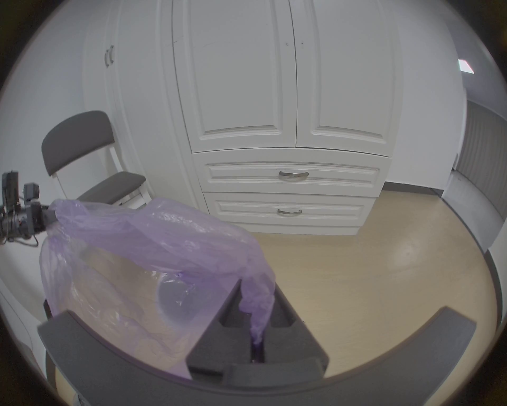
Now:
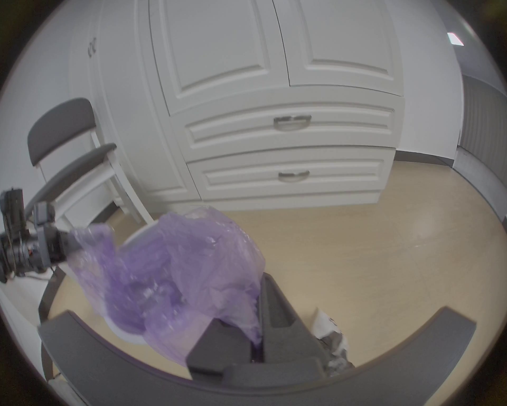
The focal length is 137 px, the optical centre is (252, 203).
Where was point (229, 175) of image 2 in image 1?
[237, 206]
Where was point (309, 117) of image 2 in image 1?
[307, 174]
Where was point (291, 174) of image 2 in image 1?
[287, 212]
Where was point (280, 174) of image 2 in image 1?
[278, 211]
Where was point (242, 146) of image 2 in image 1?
[251, 187]
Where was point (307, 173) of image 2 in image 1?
[300, 212]
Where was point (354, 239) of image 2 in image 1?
[330, 265]
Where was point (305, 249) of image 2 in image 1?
[291, 270]
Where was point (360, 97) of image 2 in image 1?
[351, 159]
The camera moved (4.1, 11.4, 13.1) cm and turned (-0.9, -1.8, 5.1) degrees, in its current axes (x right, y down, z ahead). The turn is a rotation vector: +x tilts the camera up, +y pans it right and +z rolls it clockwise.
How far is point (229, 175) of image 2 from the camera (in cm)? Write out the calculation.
In image 1: (237, 206)
Lens distortion: small
Corrected for the turn = (237, 206) rotated by (0.9, 1.8, -5.1) degrees = (242, 205)
Shift in y = 205 − 175 = 30 px
Pixels from centre = 205 − 203 = 2 px
Depth = (focal length × move down − pixels from centre × move ahead) ÷ shift = (137 × 11.4 − 2 × 13.1) ÷ 30 = (1561.8 − 26.2) ÷ 30 = 1535.6 ÷ 30 = 51.2 cm
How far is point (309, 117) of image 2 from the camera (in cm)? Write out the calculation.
In image 1: (307, 174)
Lens distortion: too large to triangulate
Depth by eye ≈ 33.7 cm
